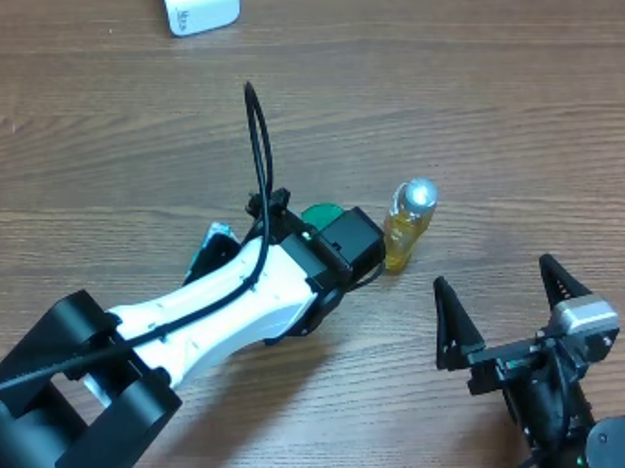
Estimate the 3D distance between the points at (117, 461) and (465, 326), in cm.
35.6
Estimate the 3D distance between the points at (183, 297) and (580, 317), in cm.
38.2
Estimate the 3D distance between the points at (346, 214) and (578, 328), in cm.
22.6
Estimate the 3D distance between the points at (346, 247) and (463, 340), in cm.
12.2
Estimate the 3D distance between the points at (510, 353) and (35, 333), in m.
0.400
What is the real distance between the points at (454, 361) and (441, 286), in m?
0.074
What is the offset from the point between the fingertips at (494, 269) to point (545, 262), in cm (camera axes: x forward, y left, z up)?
0.3, -4.7, 0.6
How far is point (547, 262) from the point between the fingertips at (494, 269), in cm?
4.8
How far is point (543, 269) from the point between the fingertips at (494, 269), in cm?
4.9
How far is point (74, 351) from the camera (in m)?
0.466
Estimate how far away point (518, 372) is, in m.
0.676
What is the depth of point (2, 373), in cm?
47.9
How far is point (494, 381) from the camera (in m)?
0.680
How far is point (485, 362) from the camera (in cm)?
68.7
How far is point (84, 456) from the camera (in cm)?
46.0
